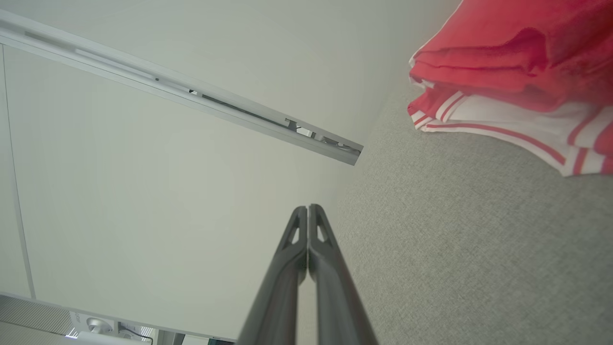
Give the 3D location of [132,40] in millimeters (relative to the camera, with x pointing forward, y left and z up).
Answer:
(606, 462, 402)

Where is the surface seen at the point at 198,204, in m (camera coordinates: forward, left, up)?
(0.798, 0.369, -0.045)

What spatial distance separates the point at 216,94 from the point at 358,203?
0.551 m

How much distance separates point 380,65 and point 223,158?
21.06 inches

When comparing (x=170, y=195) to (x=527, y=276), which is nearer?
(x=527, y=276)

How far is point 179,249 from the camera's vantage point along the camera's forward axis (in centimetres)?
85.8

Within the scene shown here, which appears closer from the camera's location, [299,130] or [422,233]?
[422,233]

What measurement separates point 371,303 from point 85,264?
111.0 centimetres

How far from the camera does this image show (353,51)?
2.074ft

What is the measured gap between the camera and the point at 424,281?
191 millimetres

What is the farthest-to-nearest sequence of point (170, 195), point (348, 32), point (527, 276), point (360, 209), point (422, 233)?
point (170, 195) → point (348, 32) → point (360, 209) → point (422, 233) → point (527, 276)

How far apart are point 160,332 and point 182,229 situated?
0.525 meters

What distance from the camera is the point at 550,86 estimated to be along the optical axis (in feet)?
0.344

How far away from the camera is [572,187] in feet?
0.393

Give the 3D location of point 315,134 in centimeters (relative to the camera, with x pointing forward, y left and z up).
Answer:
(72.5, -2.8, 17.6)

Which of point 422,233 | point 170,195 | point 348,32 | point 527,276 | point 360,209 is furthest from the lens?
point 170,195

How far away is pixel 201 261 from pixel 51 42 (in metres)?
0.782

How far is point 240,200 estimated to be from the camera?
0.796 m

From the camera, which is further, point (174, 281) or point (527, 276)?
point (174, 281)

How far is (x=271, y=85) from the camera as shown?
66.7 centimetres

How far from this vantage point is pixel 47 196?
751 mm

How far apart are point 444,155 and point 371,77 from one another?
53.2cm

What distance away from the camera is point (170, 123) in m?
0.694
